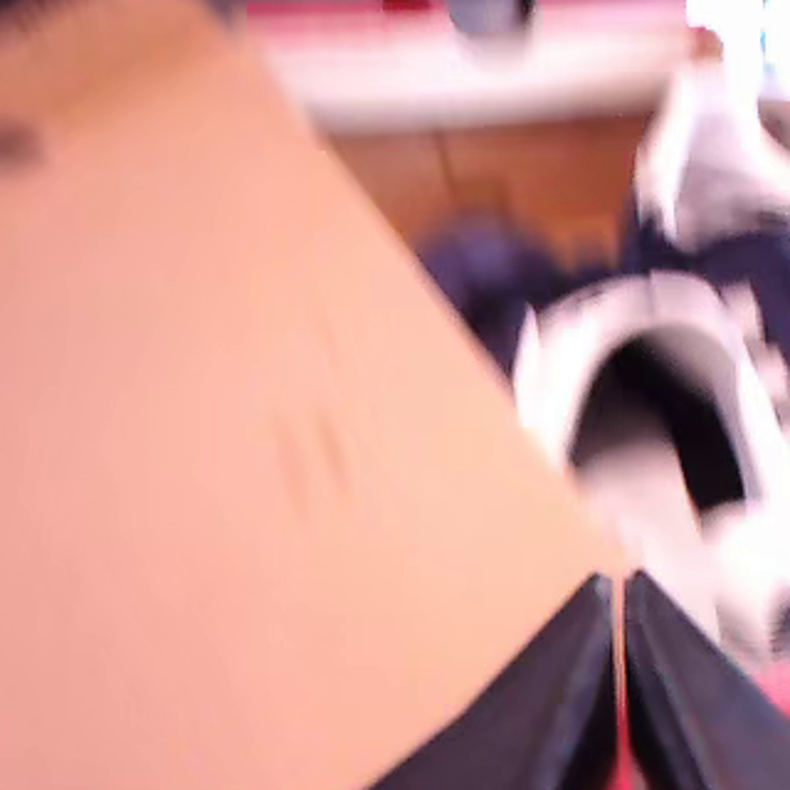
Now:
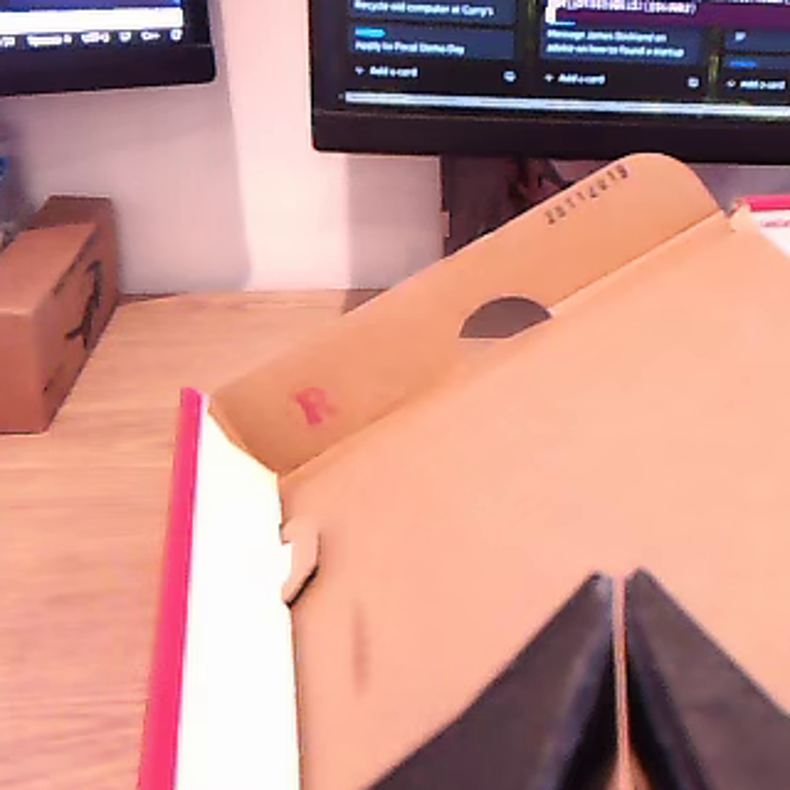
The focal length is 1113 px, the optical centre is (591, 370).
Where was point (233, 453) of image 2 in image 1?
out of view
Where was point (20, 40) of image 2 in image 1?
out of view
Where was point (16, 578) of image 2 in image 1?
out of view
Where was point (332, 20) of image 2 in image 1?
out of view
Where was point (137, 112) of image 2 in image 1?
out of view
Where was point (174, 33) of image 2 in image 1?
out of view
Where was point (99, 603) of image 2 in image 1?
out of view
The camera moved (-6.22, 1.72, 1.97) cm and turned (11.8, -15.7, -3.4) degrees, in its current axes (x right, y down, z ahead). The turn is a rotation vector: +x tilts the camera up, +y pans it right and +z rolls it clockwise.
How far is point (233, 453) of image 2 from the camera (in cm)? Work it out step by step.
Same point in image 1: out of view, so can't triangulate
Depth ≈ 39.2 cm
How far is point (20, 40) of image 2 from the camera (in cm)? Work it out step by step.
Same point in image 1: out of view, so can't triangulate
Depth ≈ 46.8 cm
